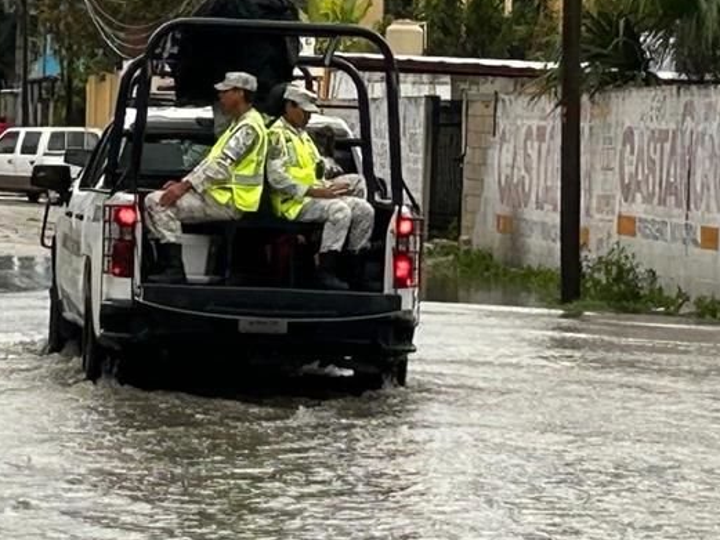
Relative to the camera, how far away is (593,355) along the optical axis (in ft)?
50.2

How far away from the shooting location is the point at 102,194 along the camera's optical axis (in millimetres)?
12418

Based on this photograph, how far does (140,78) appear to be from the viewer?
12.1 meters

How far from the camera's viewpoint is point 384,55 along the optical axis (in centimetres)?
1257

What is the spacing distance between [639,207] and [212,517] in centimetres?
1417

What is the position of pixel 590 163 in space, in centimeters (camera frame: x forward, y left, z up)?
(2343, -254, 117)

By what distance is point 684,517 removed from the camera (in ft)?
29.1

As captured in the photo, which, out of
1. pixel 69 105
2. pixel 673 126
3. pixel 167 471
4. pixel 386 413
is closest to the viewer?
pixel 167 471

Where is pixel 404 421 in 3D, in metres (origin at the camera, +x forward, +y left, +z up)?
(11.26, -0.23, -0.81)

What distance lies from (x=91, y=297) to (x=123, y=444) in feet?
6.77

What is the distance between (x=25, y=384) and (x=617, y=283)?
10905 mm

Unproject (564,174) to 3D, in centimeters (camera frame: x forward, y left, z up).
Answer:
(2160, -207, 97)

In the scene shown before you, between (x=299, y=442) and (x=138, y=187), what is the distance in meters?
2.43

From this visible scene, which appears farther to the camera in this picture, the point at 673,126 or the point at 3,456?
the point at 673,126

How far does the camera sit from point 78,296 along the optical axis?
1304 centimetres

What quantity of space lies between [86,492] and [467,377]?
4753mm

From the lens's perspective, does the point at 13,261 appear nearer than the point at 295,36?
No

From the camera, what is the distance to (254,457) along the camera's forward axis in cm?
1001

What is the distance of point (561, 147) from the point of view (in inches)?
857

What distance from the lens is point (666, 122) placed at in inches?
847

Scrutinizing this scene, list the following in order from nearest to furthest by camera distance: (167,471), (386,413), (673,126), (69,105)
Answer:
1. (167,471)
2. (386,413)
3. (673,126)
4. (69,105)

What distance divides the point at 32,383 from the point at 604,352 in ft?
15.9
